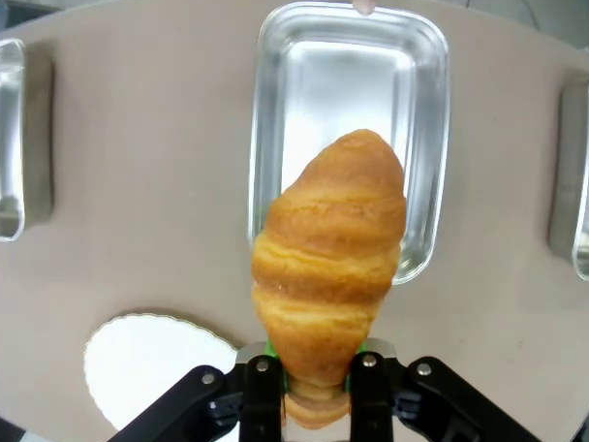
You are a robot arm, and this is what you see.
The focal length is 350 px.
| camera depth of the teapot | Not found. |
| the shiny rectangular steel tray at x=425, y=134 depth value | 9.5 in. |
| distance from camera to the golden-brown ridged croissant | 4.2 in. |
